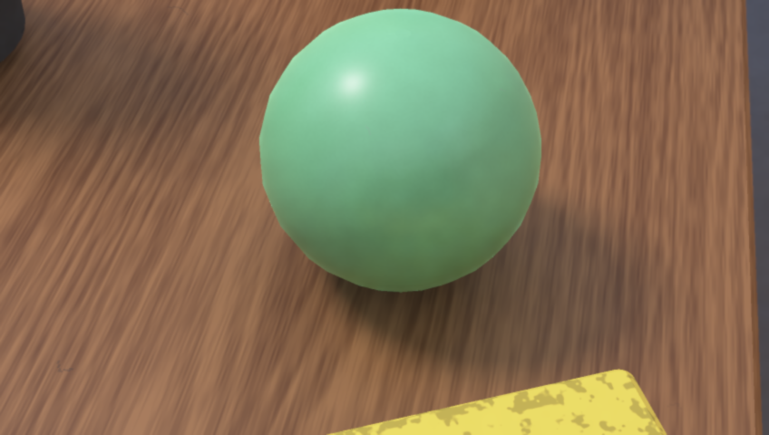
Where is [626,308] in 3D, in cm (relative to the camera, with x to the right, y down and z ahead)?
(5.9, 2.2, 31.3)

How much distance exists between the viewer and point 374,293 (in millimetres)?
316

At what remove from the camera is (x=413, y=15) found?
0.289m

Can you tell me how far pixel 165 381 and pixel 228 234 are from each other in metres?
0.051

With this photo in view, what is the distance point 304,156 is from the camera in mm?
279

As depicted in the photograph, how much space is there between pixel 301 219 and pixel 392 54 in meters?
0.042

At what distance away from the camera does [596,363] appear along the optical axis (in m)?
0.299

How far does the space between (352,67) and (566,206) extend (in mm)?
89

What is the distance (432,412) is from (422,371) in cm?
4.0

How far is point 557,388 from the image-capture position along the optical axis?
26.2cm

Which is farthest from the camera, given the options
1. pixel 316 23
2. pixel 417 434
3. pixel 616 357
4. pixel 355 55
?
pixel 316 23

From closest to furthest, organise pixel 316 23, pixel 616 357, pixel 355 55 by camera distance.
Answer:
1. pixel 355 55
2. pixel 616 357
3. pixel 316 23

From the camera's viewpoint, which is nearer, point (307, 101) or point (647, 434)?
point (647, 434)

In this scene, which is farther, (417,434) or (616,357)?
(616,357)

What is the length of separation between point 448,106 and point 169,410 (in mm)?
93

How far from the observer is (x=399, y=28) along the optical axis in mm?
283

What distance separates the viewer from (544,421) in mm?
255

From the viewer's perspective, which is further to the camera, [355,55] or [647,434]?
[355,55]

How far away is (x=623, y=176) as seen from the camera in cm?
35.0

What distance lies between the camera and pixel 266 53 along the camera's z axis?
39.1cm

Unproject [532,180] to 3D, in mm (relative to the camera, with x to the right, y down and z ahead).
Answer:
(34, -8, 292)

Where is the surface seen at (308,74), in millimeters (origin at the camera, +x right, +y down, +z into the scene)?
(-17, -32, 283)

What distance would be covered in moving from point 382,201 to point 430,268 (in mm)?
22
